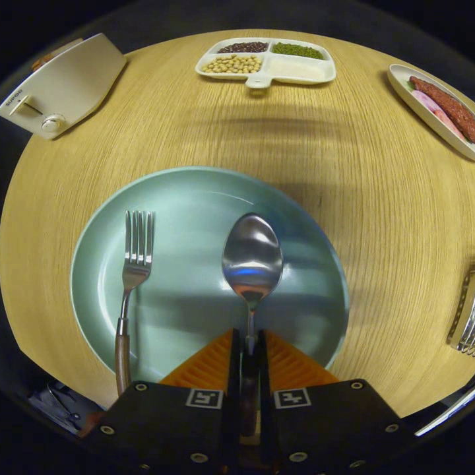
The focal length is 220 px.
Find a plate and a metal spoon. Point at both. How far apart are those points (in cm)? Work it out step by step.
Plate: at (187, 307), depth ≈ 16.0 cm
Metal spoon: at (251, 261), depth ≈ 14.3 cm
Offset in the image plane ≈ 6.7 cm
Depth offset = 16.0 − 14.3 = 1.7 cm
Total distance = √(offset in the image plane² + depth offset²) = √(6.7² + 1.7²) = 6.9 cm
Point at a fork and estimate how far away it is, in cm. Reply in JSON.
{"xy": [136, 239], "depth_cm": 15.9}
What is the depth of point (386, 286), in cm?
15.5
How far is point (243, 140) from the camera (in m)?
0.17
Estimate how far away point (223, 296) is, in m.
0.16
